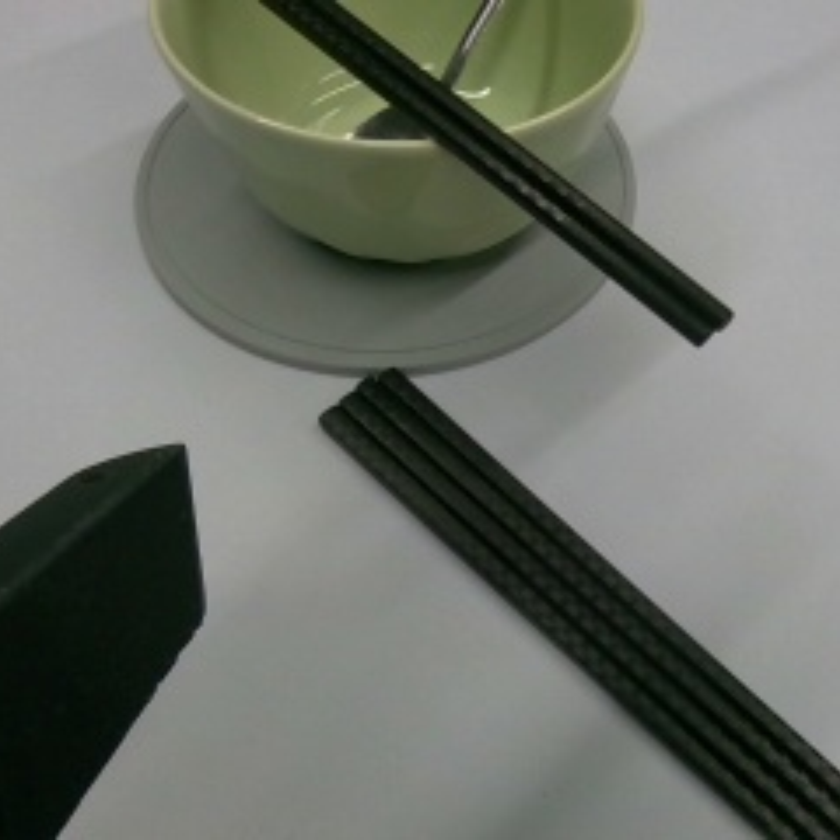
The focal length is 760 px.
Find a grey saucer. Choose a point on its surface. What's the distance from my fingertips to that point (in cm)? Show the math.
Where the fingertips would meet: at (565, 471), depth ~ 11.4 cm
Grey saucer: at (334, 313), depth ~ 21.6 cm
Ahead = object depth - fingertip depth = 21.6 - 11.4 = 10.2 cm
Right of the fingertips ~ -5.7 cm
Down from the fingertips ~ -3.8 cm
Straight-line distance = sqrt(ahead**2 + right**2 + down**2) = sqrt(10.2**2 + (-5.7)**2 + (-3.8)**2) = 12.3 cm
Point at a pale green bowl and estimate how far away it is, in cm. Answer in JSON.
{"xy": [379, 197], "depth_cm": 17.8}
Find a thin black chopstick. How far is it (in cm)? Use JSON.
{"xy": [348, 40], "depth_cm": 16.1}
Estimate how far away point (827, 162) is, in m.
0.27
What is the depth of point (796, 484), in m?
0.20
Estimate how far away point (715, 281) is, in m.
0.23
